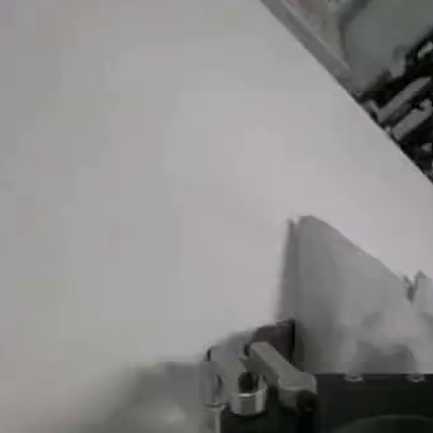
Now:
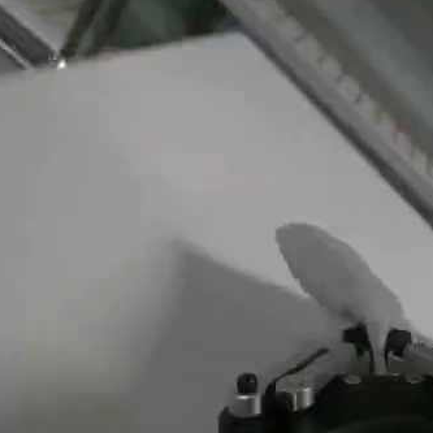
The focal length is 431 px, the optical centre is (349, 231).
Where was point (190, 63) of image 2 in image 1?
out of view
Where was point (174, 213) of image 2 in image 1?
out of view
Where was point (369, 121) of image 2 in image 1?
out of view
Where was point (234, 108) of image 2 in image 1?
out of view
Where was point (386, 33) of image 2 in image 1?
out of view
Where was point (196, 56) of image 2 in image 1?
out of view
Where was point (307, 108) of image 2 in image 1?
out of view
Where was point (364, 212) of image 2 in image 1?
out of view
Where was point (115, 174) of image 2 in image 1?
out of view
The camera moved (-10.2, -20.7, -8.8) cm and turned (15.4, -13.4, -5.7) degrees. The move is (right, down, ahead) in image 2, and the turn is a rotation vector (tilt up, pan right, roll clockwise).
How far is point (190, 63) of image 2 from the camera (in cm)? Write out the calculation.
Match in image 1: out of view, so can't triangulate
Depth ≈ 42.1 cm
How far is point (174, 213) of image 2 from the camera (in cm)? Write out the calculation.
Match in image 1: out of view, so can't triangulate
Depth ≈ 29.6 cm
